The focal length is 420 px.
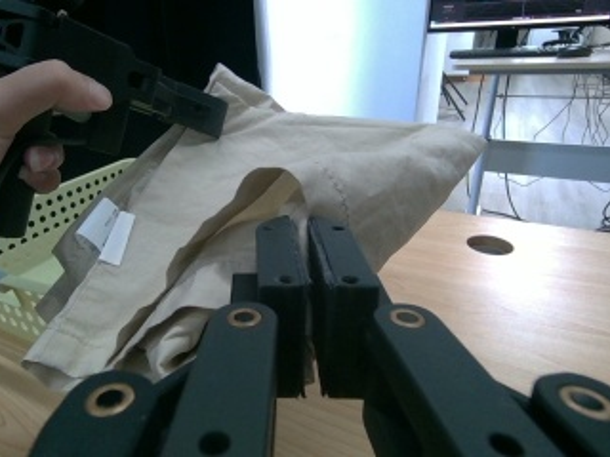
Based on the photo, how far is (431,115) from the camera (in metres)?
2.220

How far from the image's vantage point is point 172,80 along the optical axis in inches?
8.92

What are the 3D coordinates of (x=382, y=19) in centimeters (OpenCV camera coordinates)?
(30.3, -83.4, 168.5)

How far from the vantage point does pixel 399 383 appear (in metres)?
0.063

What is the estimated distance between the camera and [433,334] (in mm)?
69

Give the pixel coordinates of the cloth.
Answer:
(290,204)

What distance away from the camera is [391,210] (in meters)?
0.167

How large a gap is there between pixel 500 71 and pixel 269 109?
1585mm

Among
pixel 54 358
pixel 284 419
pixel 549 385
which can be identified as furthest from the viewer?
pixel 284 419

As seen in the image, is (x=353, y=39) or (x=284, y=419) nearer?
(x=284, y=419)

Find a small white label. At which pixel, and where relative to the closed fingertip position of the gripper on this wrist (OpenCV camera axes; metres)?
(103, 231), offset (-0.102, -0.005, 0.092)

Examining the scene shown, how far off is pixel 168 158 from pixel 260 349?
203 mm

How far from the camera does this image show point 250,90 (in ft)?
0.899

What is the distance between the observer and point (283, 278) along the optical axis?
0.269ft

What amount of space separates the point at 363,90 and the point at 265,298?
1877 millimetres

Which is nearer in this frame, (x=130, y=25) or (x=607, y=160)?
(x=130, y=25)

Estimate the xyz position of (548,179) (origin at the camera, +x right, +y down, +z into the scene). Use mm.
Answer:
(1404, -283, 2550)

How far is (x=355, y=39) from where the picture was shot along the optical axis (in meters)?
1.740
